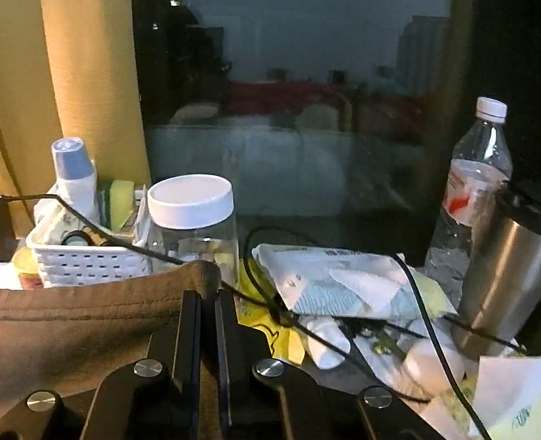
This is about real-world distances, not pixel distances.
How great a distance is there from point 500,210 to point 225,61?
1.273 ft

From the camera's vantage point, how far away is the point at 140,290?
13.7 centimetres

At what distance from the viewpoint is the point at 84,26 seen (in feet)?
0.663

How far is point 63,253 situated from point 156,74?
1.001 feet

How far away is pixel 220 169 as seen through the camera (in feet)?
1.736

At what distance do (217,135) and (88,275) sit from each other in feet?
1.054

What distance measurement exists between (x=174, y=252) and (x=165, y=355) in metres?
0.162

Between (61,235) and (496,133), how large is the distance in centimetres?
40.3

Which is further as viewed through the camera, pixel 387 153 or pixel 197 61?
pixel 387 153

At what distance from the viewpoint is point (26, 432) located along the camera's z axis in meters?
0.047

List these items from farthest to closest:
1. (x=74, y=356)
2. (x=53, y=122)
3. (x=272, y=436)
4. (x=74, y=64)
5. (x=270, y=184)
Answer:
(x=270, y=184) → (x=53, y=122) → (x=74, y=64) → (x=74, y=356) → (x=272, y=436)

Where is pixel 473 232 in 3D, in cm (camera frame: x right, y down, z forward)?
(20.3, 1.4, 30.4)

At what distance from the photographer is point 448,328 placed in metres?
0.301

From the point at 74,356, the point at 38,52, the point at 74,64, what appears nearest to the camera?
the point at 74,356

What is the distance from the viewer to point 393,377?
273 mm

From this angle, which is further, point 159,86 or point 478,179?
point 159,86

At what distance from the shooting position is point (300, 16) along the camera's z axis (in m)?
0.447

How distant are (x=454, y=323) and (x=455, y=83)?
0.480 metres

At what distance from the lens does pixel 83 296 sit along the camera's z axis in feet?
0.440

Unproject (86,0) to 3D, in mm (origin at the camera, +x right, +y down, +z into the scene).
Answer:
(-127, -161, 189)

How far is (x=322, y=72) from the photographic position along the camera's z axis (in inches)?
19.64

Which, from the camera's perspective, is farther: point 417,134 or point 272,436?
point 417,134

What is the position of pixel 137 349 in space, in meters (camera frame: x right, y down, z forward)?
(-0.051, 0.052, 0.124)
